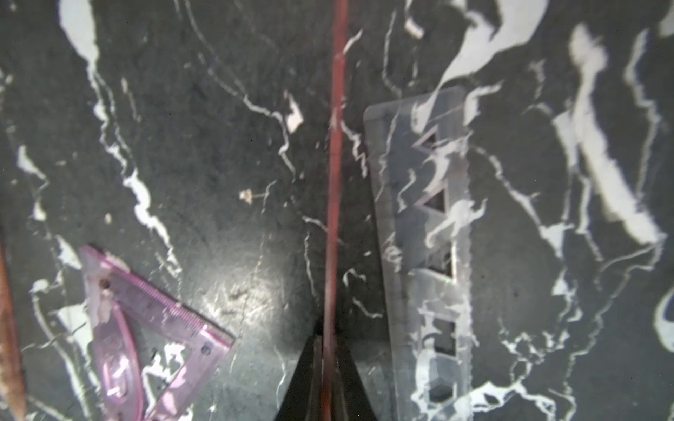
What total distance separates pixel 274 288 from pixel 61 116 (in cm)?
9.2

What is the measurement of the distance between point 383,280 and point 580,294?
0.073 m

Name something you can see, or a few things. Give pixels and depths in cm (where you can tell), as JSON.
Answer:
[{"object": "clear stencil ruler", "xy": [425, 254]}, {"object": "purple set square", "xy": [146, 327], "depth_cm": 9.9}, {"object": "thin reddish ruler", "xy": [333, 182], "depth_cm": 8.2}]

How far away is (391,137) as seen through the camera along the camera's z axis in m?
0.078

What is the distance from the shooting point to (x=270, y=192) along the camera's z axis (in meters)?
0.084

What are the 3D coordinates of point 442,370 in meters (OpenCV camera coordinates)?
(0.048, 0.061, 0.097)

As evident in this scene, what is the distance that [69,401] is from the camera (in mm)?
110

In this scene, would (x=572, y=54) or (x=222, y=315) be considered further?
(x=222, y=315)

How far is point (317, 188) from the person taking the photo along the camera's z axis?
82mm

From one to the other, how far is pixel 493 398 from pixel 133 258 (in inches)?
6.16

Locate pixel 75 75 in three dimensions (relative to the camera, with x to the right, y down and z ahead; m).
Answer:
(-0.083, -0.042, 0.077)

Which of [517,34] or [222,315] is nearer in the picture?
[517,34]

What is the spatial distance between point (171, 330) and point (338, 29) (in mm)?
122

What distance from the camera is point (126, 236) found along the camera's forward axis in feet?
0.294

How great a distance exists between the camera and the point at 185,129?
8.0 cm

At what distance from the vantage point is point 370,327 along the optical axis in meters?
0.094

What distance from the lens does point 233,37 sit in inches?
2.87
